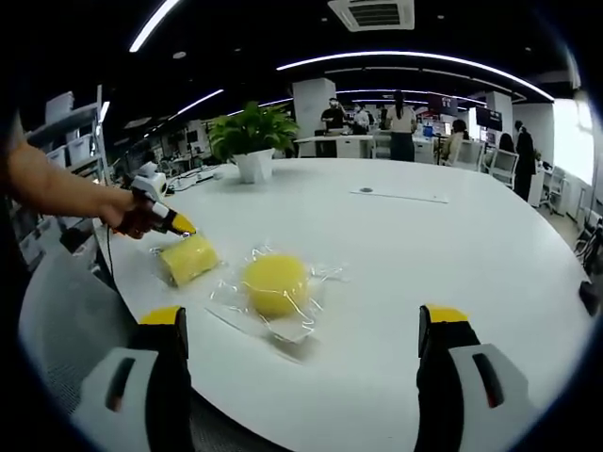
Distance of the surface at 256,127 from the lens? I need it in meters. Answer in JSON.
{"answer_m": 0.666}
How far does the thin strip at 400,195 lie from the point of view of this shot? I need it in meters. Answer in JSON.
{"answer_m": 0.512}
Would you say the surface at 457,196 sits under 0.3 metres away from the camera? Answer in JSON.
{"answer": false}
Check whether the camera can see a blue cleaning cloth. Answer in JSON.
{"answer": false}
Point to a potted plant. Answer in JSON.
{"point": [250, 132]}
What's the as-the-crow-flies distance from the surface at 277,378 to the round block at 272,283? I need it in meters. Answer in JSON.
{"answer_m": 0.103}
Need depth of the white table at 452,244 from the camera. I need it in meters. Answer in JSON.
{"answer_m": 0.281}
